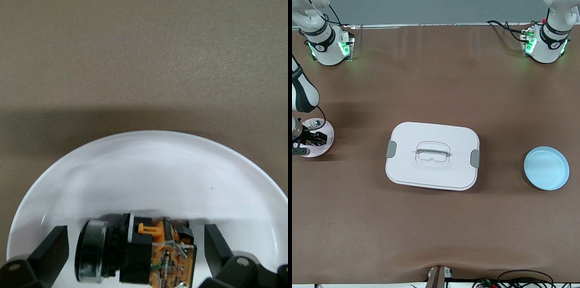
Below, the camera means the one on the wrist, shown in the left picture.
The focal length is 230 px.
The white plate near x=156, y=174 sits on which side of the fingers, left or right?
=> Right
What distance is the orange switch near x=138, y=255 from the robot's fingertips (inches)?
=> 1.4 in
